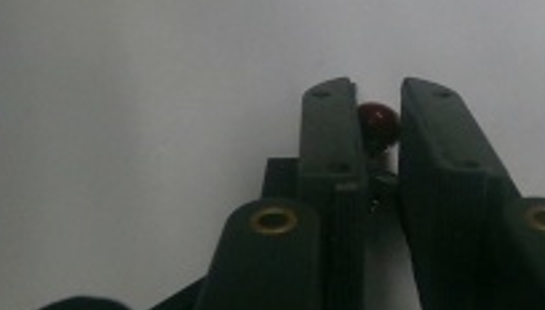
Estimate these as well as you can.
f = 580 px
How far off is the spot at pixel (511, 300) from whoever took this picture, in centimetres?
6.4cm
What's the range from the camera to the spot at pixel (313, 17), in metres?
0.133m
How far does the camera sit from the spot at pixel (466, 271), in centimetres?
7.2cm
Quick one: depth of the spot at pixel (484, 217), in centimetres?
7.0cm
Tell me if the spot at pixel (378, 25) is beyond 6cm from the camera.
Yes
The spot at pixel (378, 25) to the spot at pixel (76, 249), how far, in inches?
3.1in
